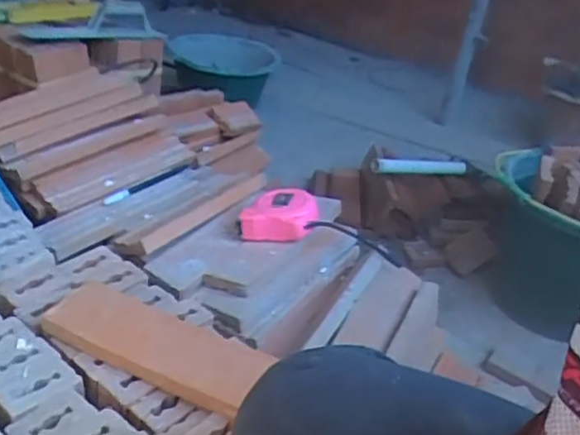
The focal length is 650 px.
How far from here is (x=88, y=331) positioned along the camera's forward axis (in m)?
0.57

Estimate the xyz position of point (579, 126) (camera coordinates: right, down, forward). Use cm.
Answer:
(63.2, -20.0, 142.3)

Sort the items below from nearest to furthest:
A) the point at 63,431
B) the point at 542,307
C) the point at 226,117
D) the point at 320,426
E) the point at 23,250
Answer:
the point at 320,426
the point at 63,431
the point at 23,250
the point at 542,307
the point at 226,117

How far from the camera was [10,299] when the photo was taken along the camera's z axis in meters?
0.63

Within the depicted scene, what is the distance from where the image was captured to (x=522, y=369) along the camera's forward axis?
938 mm

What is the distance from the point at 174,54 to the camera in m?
1.44

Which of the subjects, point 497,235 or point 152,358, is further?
point 497,235

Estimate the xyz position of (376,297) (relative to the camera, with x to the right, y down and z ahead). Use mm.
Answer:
(104, 95, 775)

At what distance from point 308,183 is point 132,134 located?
1.915 ft

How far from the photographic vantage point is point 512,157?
1.08 m

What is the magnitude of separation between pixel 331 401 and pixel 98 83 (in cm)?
67.5

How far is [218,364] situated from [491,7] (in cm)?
140.7

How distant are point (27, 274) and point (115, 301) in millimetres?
124

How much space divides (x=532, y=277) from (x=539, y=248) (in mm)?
54

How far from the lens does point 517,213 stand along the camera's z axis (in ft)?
3.96

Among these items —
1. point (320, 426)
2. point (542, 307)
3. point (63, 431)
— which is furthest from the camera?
point (542, 307)

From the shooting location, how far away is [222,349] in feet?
1.88

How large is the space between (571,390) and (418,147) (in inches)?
58.38

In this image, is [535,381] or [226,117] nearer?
[535,381]

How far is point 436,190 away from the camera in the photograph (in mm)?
1199

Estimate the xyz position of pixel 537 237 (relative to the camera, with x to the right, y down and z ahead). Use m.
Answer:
(0.434, 0.036, 1.145)

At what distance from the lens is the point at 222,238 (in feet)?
2.61

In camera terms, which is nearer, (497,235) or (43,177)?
(43,177)
